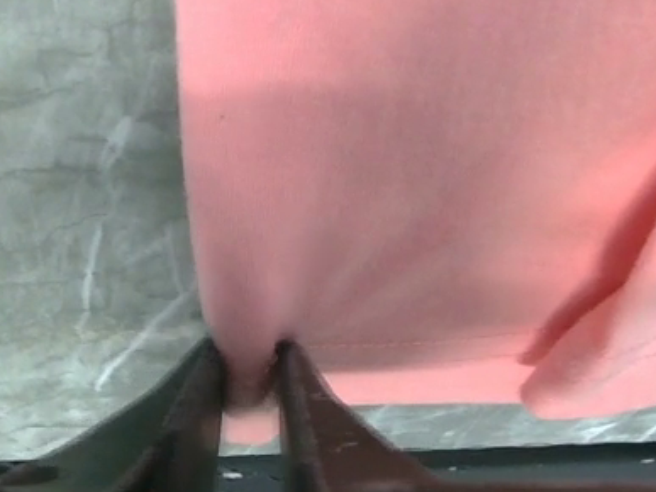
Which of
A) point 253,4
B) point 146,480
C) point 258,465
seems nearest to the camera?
point 146,480

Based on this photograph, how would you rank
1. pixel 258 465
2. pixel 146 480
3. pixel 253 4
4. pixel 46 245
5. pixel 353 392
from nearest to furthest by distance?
pixel 146 480
pixel 253 4
pixel 46 245
pixel 353 392
pixel 258 465

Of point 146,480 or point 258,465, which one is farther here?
point 258,465

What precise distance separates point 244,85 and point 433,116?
0.109 feet

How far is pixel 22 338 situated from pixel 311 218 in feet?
0.223

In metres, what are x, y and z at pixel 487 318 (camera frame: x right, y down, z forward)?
(0.036, 0.016, 0.151)

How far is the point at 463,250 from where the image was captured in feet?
0.453

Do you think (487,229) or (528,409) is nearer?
(487,229)

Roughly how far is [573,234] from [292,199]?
6.0 cm

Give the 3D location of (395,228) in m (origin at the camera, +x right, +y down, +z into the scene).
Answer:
(0.013, -0.003, 0.132)

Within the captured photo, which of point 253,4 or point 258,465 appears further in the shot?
point 258,465

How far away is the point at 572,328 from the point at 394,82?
80mm

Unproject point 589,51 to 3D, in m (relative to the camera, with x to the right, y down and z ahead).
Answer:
(0.043, -0.032, 0.115)

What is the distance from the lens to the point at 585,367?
163 millimetres

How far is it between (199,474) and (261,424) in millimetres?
66

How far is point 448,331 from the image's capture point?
15.2cm

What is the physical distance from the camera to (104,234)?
123 mm

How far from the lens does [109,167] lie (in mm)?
114

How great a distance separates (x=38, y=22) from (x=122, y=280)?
0.053 metres

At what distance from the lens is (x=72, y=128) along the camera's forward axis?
0.108 m

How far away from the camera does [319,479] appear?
0.073 m

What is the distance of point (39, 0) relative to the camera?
9.5cm

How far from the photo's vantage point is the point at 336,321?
145 millimetres
